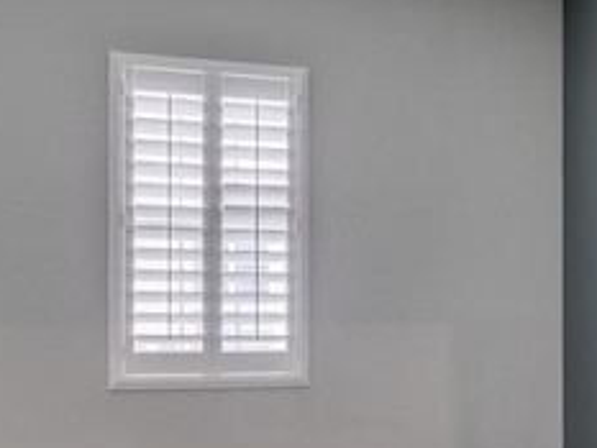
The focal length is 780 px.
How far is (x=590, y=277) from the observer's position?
12.2ft

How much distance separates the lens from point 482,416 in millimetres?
3757

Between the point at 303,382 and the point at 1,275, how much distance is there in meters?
1.41

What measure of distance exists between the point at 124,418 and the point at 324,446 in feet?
3.05

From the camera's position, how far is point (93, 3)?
3.50 meters

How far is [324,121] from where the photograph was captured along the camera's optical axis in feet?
12.1

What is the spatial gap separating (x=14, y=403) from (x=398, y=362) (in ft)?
5.73

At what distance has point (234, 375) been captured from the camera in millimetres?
3492

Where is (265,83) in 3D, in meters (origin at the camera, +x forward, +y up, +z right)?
(3.65, 0.64, -0.15)

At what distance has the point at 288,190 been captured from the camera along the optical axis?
362 centimetres

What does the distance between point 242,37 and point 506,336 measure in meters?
1.93

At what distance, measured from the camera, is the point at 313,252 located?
3.63 meters

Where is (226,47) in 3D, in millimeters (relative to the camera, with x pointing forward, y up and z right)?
(3619, 790, -323)

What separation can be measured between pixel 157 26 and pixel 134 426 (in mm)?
1777

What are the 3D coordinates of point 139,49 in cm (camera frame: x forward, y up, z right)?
(353, 76, -70)

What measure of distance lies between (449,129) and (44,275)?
2.02 metres

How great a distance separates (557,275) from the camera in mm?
3938

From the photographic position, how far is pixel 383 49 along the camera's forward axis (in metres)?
3.81
